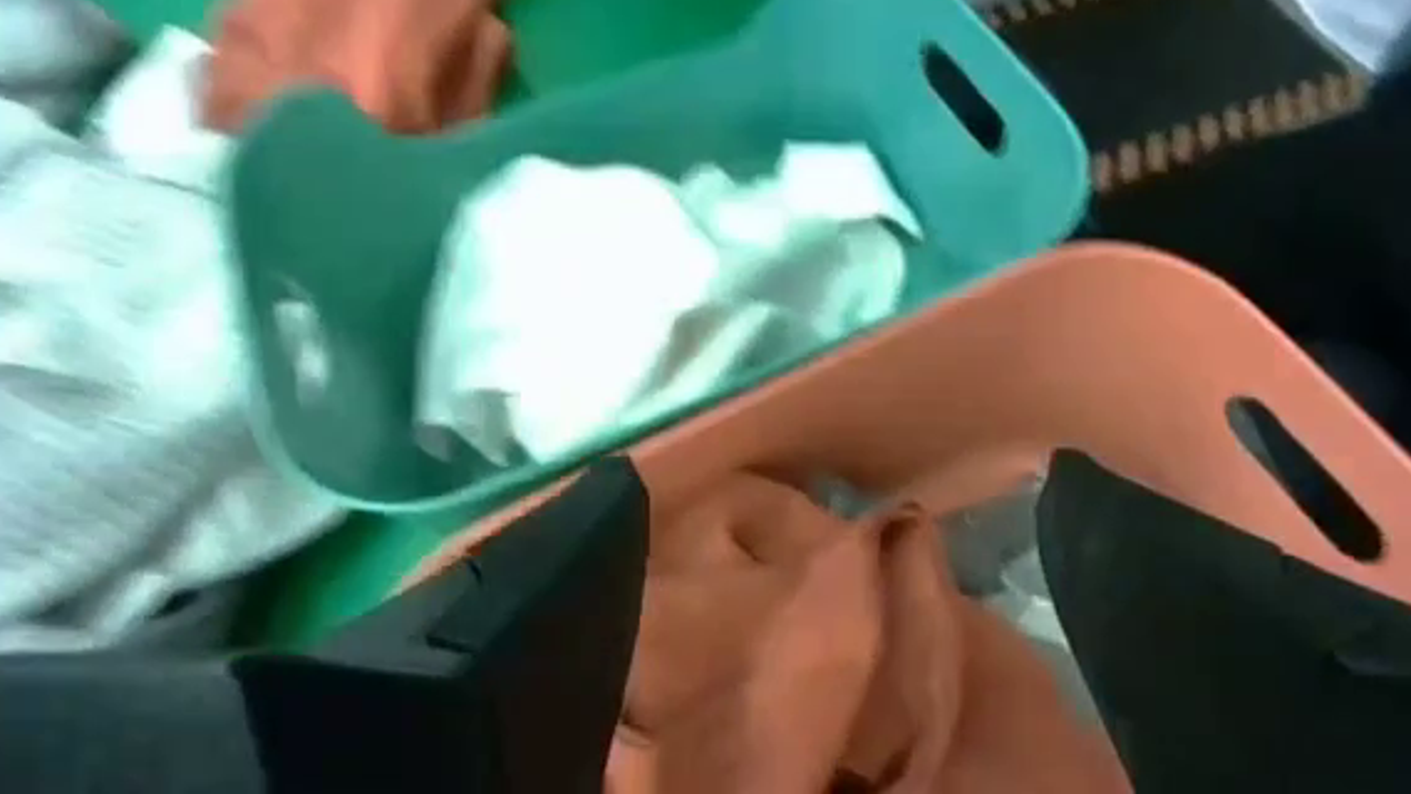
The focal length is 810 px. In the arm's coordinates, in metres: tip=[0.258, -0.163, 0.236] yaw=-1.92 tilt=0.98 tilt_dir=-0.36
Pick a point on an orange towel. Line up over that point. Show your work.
Orange towel: at (809, 621)
Spot straight below the gripper: (808, 682)
Error right in the image ≈ 0.001 m
Error up in the image ≈ 0.014 m
Image right, in the arm's axes = (cos(yaw), sin(yaw)) = (cos(-1.92), sin(-1.92)) = (-0.342, -0.940)
Image up, in the arm's axes = (-sin(yaw), cos(yaw)) = (0.940, -0.342)
Move = error right × image right + error up × image up = 0.001 × (-0.342, -0.940) + 0.014 × (0.940, -0.342) = (0.013, -0.006) m
Target = tip + move = (0.258, -0.163) + (0.013, -0.006) = (0.271, -0.169) m
Distance to move = √(0.013² + (-0.006)²) = 0.014 m
Lined up before moving (within 0.02 m)? 0.014 < 0.02, so yes
